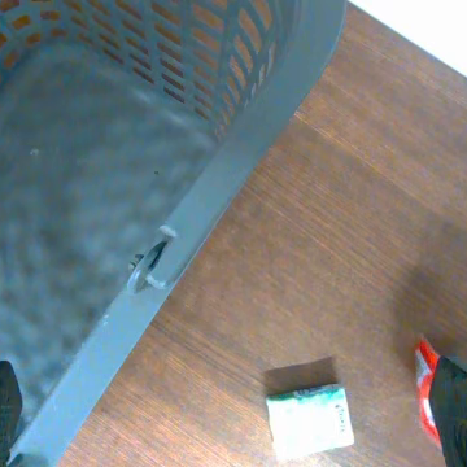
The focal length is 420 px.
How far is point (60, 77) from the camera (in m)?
0.420
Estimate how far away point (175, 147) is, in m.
0.418
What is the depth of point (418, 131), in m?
0.459
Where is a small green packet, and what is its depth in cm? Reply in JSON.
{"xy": [311, 430], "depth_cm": 39.7}
